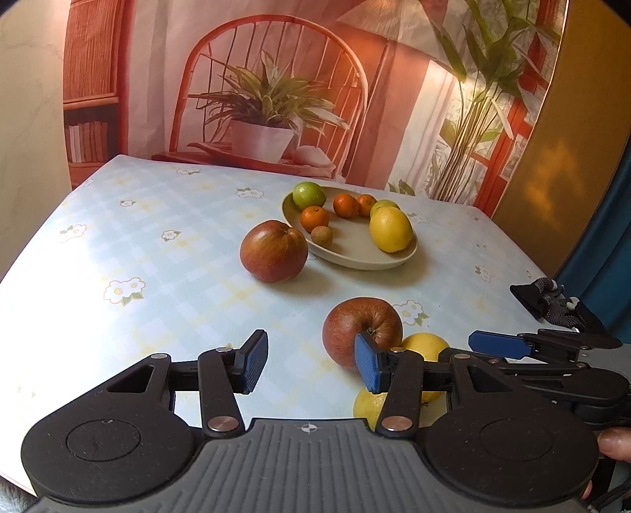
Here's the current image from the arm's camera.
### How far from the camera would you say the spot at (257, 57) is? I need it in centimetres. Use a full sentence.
The spot at (257, 57) has a depth from the camera of 48.1 cm.

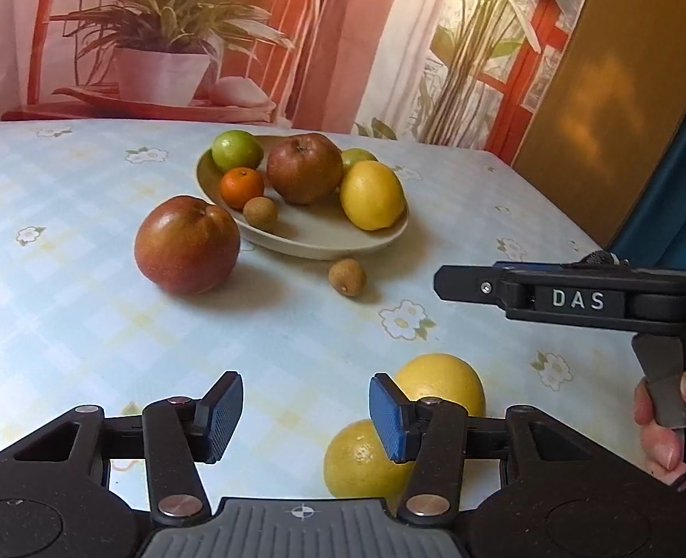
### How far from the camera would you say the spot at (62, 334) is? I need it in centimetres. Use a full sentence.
The spot at (62, 334) has a depth from the camera of 20.9 cm.

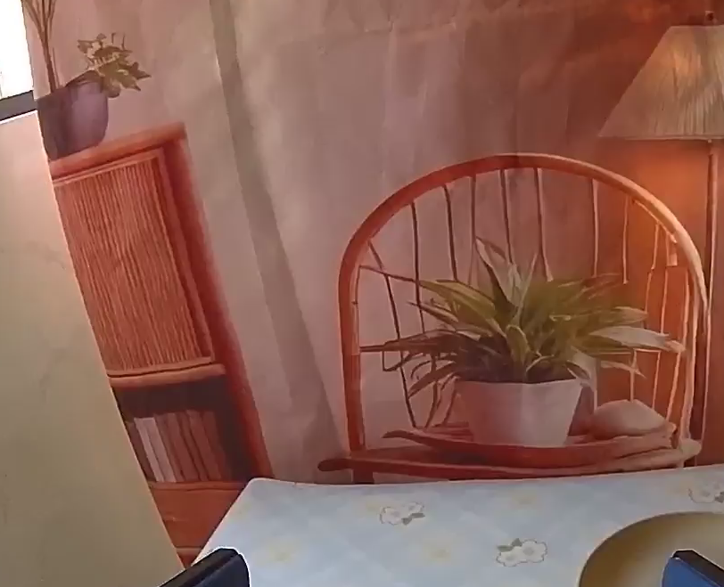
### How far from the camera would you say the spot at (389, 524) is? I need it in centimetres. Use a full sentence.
The spot at (389, 524) has a depth from the camera of 62.9 cm.

